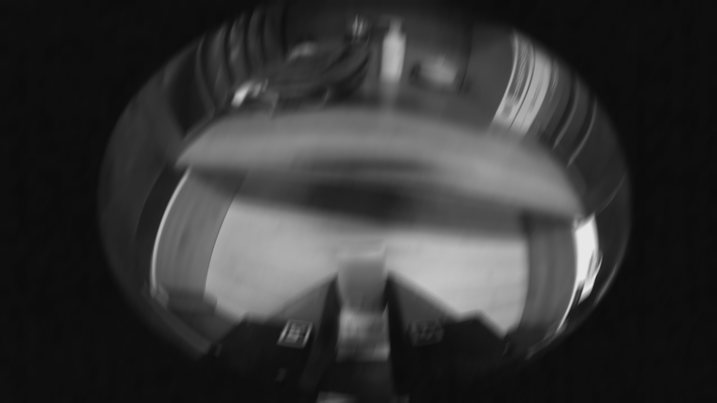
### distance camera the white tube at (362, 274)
4.4 inches

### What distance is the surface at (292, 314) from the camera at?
3.2 inches

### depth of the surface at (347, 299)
4.3 inches

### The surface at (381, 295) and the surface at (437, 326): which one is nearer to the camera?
the surface at (437, 326)

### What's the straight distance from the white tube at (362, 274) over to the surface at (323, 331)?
2.0 inches

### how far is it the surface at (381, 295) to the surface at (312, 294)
1.8 inches

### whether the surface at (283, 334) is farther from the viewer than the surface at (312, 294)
no

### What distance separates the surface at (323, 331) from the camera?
2.7 inches

